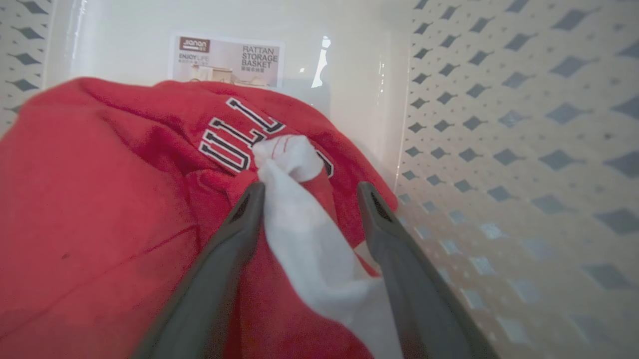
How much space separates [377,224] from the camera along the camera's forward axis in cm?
7.9

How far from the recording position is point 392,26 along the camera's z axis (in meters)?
0.128

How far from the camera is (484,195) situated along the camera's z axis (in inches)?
3.37

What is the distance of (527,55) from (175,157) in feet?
0.430

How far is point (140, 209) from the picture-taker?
0.078m

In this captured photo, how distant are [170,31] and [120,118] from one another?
0.066 meters

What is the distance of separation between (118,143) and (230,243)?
5.3cm

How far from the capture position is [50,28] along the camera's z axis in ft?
0.365

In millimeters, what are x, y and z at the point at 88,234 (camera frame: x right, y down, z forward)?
(-69, 19, 70)

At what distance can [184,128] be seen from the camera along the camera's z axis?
0.333ft

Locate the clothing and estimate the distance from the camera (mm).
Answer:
(99,199), 74 mm

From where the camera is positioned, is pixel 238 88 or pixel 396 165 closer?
pixel 238 88

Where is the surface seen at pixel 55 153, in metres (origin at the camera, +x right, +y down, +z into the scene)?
(-0.084, -0.006, 0.074)

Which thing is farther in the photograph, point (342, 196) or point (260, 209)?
point (342, 196)

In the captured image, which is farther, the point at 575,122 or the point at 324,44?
the point at 324,44

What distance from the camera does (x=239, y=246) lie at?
0.251 feet

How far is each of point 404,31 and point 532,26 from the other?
67 mm

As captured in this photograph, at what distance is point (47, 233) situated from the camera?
0.067m
